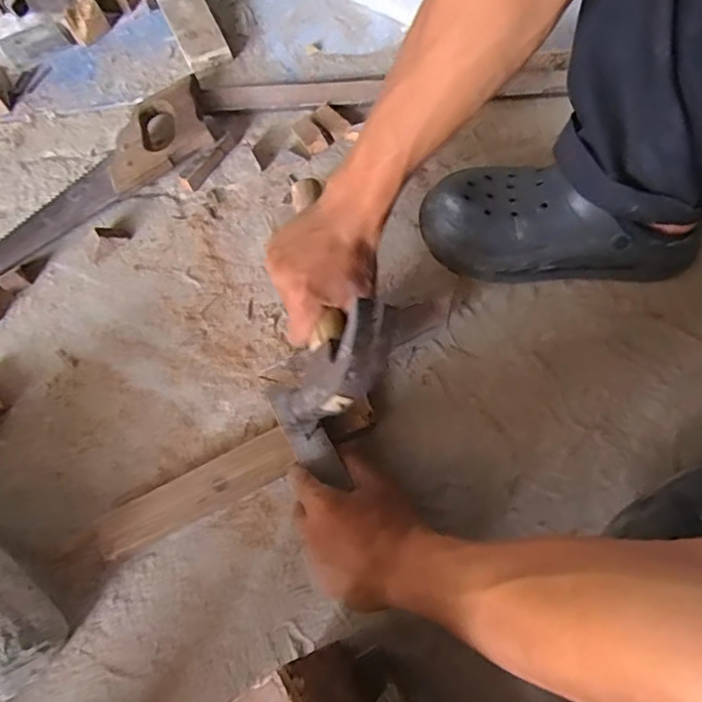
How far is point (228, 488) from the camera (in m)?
0.476
